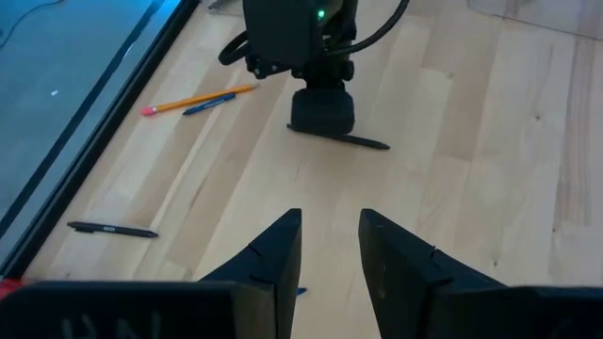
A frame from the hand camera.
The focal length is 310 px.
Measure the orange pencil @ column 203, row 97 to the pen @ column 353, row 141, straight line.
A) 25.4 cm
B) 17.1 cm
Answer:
A
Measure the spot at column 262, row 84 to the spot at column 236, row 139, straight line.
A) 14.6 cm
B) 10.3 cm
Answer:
B
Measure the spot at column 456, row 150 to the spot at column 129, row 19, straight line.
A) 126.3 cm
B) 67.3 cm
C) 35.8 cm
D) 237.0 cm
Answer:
D
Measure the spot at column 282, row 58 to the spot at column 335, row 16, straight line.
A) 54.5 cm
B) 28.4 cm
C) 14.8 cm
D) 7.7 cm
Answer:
D
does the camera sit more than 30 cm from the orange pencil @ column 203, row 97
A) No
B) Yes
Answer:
B
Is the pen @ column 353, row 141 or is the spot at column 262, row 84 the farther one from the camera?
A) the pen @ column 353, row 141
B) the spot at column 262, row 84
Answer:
B
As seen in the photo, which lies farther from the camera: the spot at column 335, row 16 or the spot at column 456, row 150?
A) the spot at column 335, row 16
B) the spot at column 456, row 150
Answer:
B
